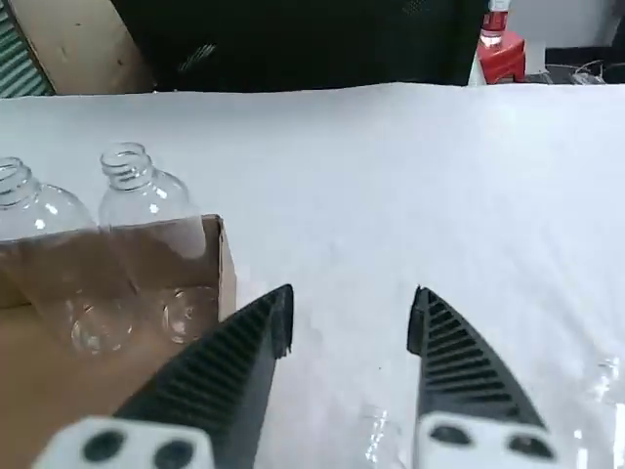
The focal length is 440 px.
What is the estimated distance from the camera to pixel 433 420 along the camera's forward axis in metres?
0.092

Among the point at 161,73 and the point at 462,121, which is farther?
the point at 161,73

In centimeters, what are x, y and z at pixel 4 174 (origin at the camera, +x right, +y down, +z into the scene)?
(-12.7, -2.4, 17.5)

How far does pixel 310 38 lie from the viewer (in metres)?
0.523

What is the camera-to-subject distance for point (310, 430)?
20.4 centimetres

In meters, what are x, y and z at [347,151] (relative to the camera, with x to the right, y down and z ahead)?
(0.021, -0.070, 0.373)

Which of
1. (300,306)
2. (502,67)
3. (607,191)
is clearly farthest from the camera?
(502,67)

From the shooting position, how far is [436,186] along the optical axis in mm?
332

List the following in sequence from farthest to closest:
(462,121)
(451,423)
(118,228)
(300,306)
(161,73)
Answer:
(161,73) > (462,121) > (300,306) > (118,228) > (451,423)

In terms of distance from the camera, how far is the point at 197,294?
0.823 feet

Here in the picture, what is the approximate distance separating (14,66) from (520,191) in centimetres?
104.7

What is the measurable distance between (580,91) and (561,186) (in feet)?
0.529

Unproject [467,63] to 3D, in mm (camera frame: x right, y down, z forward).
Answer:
(173, -206, 529)

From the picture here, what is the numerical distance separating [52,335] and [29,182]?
10.9 centimetres

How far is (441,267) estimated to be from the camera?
273 mm

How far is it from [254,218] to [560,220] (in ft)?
0.689

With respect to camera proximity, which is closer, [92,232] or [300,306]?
[92,232]

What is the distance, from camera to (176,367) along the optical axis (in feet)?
0.313

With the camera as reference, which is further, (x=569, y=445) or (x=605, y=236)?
(x=605, y=236)

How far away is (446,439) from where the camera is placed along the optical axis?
88 mm

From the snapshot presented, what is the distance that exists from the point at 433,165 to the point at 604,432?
214mm

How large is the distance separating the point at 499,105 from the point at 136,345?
365 mm

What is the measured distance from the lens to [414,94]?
0.438 meters
